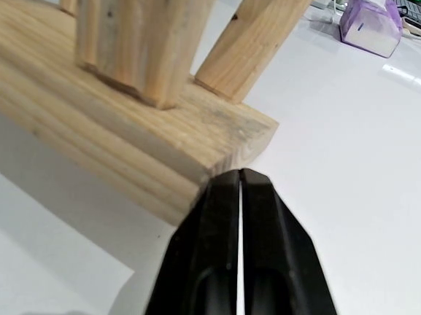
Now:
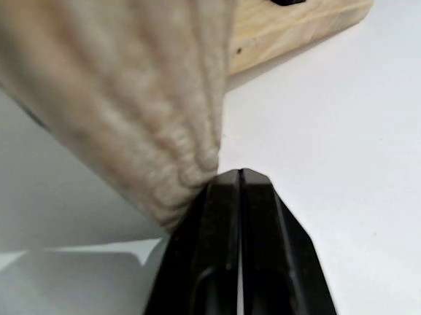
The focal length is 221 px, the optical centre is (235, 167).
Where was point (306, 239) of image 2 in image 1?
on the gripper
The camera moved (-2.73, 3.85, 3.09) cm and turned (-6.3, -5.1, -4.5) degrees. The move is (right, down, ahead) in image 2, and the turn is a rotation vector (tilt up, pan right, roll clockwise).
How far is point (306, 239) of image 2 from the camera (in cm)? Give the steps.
Match in image 1: it moves with the camera, so can't triangulate
Depth by eye: about 6.2 cm
